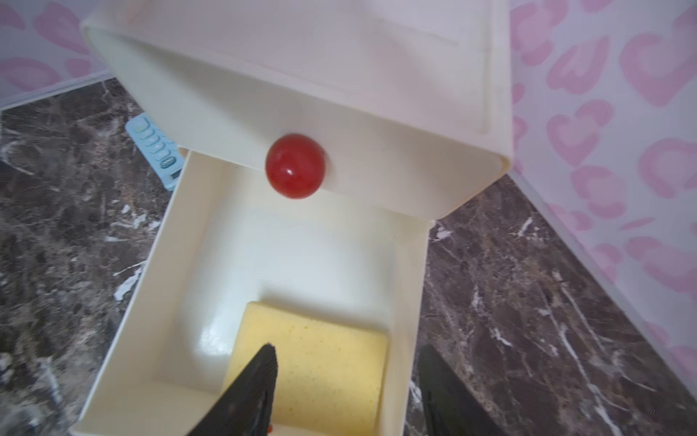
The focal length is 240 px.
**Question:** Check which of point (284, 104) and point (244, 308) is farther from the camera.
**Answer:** point (244, 308)

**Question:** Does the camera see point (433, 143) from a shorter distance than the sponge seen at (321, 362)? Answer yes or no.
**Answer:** yes

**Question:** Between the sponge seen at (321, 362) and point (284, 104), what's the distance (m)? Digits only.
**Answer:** 0.175

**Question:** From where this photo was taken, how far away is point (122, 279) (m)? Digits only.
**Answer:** 0.269

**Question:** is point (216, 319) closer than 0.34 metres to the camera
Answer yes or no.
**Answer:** yes

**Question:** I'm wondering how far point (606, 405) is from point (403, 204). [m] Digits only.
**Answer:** 0.374

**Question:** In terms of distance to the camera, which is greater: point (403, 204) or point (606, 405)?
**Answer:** point (606, 405)

